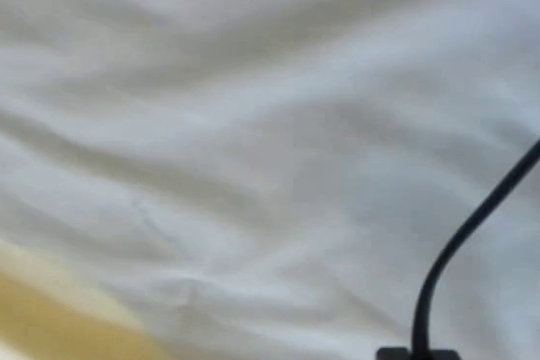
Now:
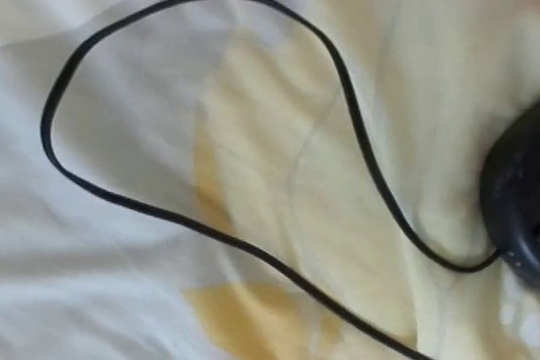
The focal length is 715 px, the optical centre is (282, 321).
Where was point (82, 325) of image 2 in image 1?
[374, 130]
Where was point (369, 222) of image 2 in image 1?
out of view
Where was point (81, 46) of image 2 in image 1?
out of view
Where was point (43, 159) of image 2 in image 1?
out of view
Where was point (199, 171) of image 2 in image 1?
out of view
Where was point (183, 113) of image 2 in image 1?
out of view
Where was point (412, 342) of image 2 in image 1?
out of view
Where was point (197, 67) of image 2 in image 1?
out of view
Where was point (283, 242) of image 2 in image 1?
out of view
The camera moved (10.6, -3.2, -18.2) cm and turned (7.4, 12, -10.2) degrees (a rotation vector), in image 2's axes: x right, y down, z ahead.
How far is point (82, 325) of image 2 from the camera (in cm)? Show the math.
In image 1: (374, 130)
Lens distortion: small
Without the rotation = (374, 130) rotated by (-7.4, -12, 10.2) degrees = (247, 233)
Parallax in x = 247 - 82 = 165 px
Pixels from centre = 247 - 282 = -35 px
Depth = (focal length × move right - pixels from centre × move ahead) / parallax = (715 × 10.6 - (-35) × (-18.2)) / 165 = (7579 - 637) / 165 = 6942 / 165 = 42.1 cm
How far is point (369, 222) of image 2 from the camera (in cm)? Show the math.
In image 1: out of view, so can't triangulate
Estimated depth ≈ 38.0 cm
